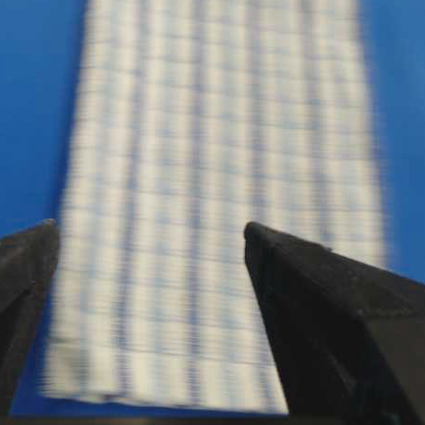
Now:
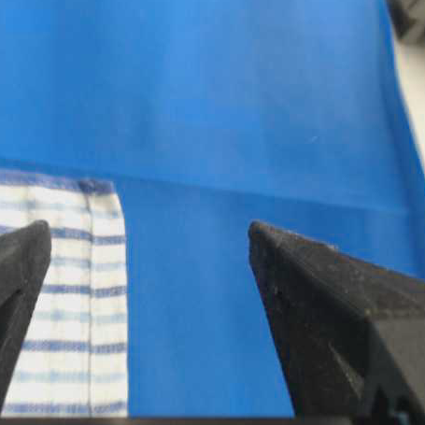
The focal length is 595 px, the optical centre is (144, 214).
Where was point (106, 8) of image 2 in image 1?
out of view
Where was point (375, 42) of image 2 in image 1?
out of view
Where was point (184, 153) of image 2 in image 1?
out of view
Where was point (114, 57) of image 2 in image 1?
out of view
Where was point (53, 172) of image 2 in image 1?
out of view
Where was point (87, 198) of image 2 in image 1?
out of view
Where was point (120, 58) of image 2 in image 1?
out of view
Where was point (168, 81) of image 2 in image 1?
out of view
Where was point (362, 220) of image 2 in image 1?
out of view
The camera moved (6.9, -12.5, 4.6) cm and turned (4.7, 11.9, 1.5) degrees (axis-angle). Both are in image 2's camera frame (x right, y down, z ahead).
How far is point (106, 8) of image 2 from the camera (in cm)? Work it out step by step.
Match in image 1: out of view, so can't triangulate
Depth: about 36.7 cm
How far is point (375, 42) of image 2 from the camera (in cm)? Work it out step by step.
Match in image 1: out of view, so can't triangulate
Depth: about 43.2 cm
